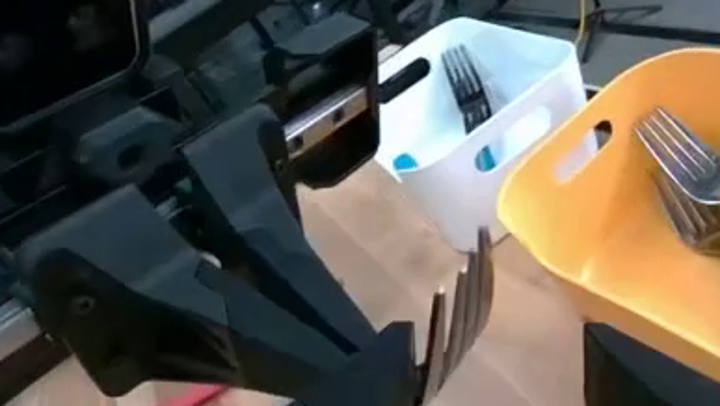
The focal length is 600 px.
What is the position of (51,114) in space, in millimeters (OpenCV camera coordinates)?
(-73, -21, 157)

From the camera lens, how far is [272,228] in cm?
15.6

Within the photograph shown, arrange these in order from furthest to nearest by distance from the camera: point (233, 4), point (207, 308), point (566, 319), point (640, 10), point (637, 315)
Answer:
point (640, 10) > point (233, 4) > point (566, 319) > point (637, 315) > point (207, 308)

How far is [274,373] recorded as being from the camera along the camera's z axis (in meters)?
0.144

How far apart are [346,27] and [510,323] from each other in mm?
205

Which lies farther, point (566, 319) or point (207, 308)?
point (566, 319)

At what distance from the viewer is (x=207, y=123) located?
0.175 metres

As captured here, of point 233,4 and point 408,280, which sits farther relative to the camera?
point 233,4

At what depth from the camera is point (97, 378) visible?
15.9 cm

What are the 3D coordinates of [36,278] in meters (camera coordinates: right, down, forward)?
(-0.067, 0.016, 0.136)

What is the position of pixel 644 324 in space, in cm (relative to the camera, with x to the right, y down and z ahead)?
(11.8, 5.1, 23.5)

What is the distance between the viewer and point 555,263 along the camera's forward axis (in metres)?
0.309

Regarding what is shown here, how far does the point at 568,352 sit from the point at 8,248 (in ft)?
0.811

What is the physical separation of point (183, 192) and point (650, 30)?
2.467 metres

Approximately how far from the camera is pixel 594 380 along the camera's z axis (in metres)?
0.091

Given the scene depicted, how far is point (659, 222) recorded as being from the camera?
0.322 metres

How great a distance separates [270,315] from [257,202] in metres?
0.032

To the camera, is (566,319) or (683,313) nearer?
(683,313)

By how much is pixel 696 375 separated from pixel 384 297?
34.4cm

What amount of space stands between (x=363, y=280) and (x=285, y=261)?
0.298m

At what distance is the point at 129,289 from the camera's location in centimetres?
14.2

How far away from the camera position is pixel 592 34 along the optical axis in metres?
2.458

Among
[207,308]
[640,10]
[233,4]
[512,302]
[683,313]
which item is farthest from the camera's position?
[640,10]
